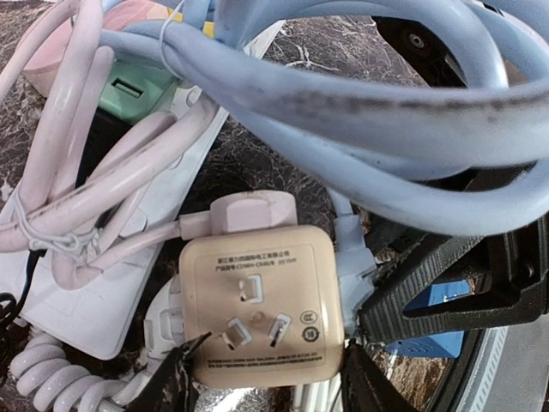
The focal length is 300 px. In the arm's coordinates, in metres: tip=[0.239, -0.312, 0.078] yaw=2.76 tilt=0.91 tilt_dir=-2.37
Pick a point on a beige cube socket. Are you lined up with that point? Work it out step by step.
Beige cube socket: at (260, 289)
Going straight down, the gripper lands at: (274, 363)
Offset right in the picture ~ -0.007 m
Offset up in the picture ~ 0.026 m
Picture right, in the arm's axes = (cos(yaw), sin(yaw)) = (cos(2.76), sin(2.76)) = (-0.928, 0.372)
Picture up, in the arm's axes = (-sin(yaw), cos(yaw)) = (-0.372, -0.928)
Move = offset right * picture right + offset up * picture up = -0.007 * (-0.928, 0.372) + 0.026 * (-0.372, -0.928) = (-0.003, -0.027) m
Target = tip + move = (0.239, -0.312) + (-0.003, -0.027) = (0.236, -0.339) m
Distance to move = sqrt((-0.003)**2 + (-0.027)**2) = 0.027 m
Lined up (within 0.02 m)? 0.027 >= 0.02, so no
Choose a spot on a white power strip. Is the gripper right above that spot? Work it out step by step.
White power strip: at (88, 318)
Going straight down, the gripper lands at: (274, 363)
Offset right in the picture ~ -0.068 m
Offset up in the picture ~ 0.011 m
Picture right, in the arm's axes = (cos(yaw), sin(yaw)) = (cos(2.76), sin(2.76)) = (-0.928, 0.372)
Picture up, in the arm's axes = (-sin(yaw), cos(yaw)) = (-0.372, -0.928)
Move = offset right * picture right + offset up * picture up = -0.068 * (-0.928, 0.372) + 0.011 * (-0.372, -0.928) = (0.059, -0.036) m
Target = tip + move = (0.239, -0.312) + (0.059, -0.036) = (0.298, -0.348) m
Distance to move = sqrt(0.059**2 + (-0.036)**2) = 0.069 m
Lined up (within 0.02 m)? 0.069 >= 0.02, so no
